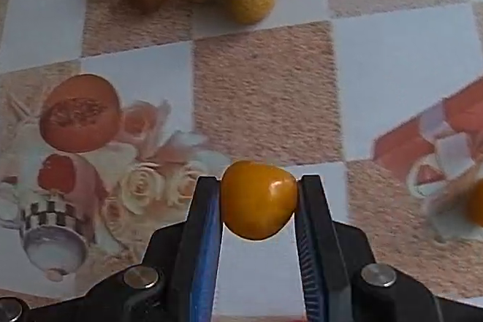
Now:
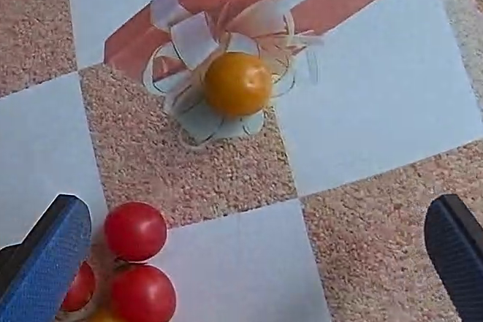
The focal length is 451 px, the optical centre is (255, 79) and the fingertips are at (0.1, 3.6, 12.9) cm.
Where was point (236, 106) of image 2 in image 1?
out of view
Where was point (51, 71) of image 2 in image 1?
[315, 156]
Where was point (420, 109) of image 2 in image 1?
out of view
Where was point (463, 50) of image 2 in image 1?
out of view
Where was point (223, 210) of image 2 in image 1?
[452, 296]
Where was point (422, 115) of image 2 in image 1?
out of view
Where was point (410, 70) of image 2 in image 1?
out of view
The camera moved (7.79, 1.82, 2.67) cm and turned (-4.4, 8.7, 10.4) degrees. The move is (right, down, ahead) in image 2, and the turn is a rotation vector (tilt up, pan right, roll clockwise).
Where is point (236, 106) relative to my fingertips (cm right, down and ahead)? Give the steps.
Match in image 1: out of view, so can't triangulate
Estimated depth ~ 13.4 cm
Right of the camera = (x - centre x) * depth / focal length = (236 - 255) * 13.4 / 451 = -0.6 cm
Down from the camera = (y - centre y) * depth / focal length = (106 - 79) * 13.4 / 451 = 0.8 cm
Offset = (right, down, depth) - fingertips = (-0.6, 0.8, 13.4) - (0.1, 3.6, 12.9) = (-0.7, -2.8, 0.5) cm
If I closed now, would that point be between the fingertips? no
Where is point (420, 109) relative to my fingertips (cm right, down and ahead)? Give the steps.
Match in image 1: out of view, so can't triangulate
Estimated depth ~ 13.9 cm
Right of the camera ~ 5.3 cm
Down from the camera ~ 1.0 cm
Offset = (right, down, depth) - fingertips = (5.3, 1.0, 13.9) - (0.1, 3.6, 12.9) = (5.2, -2.6, 1.0) cm
If I closed now, would that point be between the fingertips? no
